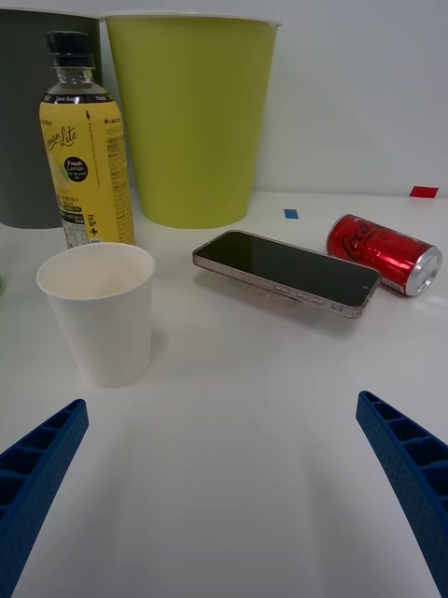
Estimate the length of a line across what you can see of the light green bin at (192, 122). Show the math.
Actual size ≈ 22.6 cm
Edge pixels: (191, 16), (191, 228)
Apparent size = 228 - 16 = 212 px
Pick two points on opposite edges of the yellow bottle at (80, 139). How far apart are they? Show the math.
Actual size ≈ 6.1 cm
Edge pixels: (45, 144), (123, 134)
Apparent size = sqrt((123 - 45)^2 + (144 - 134)^2) = 79 px
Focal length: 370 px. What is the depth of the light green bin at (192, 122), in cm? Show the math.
Depth = focal length * actual size / apparent size = 370 * 22.6 / 212 = 39.4 cm
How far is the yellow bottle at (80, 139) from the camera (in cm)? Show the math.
Depth = focal length * actual size / apparent size = 370 * 6.1 / 79 = 28.6 cm
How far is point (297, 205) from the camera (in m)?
0.578
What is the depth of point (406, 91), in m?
0.540
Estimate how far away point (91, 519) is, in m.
0.185
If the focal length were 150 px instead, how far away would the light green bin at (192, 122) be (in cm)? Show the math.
Depth = focal length * actual size / apparent size = 150 * 22.6 / 212 = 16.0 cm
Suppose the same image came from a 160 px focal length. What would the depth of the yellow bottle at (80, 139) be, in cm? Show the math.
Depth = focal length * actual size / apparent size = 160 * 6.1 / 79 = 12.4 cm
